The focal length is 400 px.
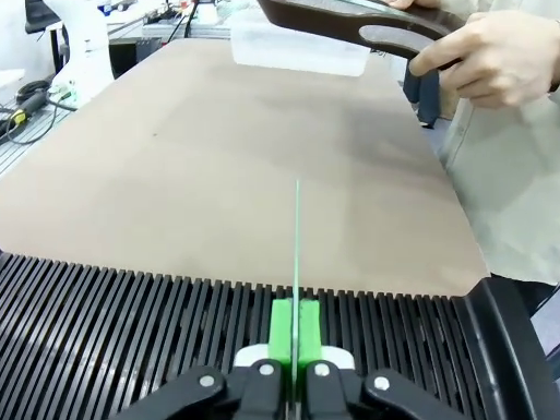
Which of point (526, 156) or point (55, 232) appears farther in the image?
point (526, 156)

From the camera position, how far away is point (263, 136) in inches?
21.52

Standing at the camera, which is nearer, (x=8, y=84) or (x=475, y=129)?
(x=475, y=129)

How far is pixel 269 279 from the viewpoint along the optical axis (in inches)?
12.90

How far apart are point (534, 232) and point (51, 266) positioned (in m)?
0.540

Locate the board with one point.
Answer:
(295, 291)

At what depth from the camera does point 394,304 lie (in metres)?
0.290

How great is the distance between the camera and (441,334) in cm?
26.7

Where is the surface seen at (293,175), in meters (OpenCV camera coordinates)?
(0.016, -0.042, 0.468)

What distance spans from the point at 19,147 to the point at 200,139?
1.859ft

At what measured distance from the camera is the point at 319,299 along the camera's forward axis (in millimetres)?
289

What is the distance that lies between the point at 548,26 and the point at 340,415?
35.0 cm

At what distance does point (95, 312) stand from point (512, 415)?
30.0 centimetres

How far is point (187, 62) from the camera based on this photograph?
2.724 ft

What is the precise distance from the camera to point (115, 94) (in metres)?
0.668

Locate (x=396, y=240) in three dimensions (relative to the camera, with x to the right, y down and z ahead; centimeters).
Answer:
(11.8, 3.1, 38.1)

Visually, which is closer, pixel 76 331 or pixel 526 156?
pixel 76 331

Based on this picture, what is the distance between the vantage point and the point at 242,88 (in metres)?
0.701
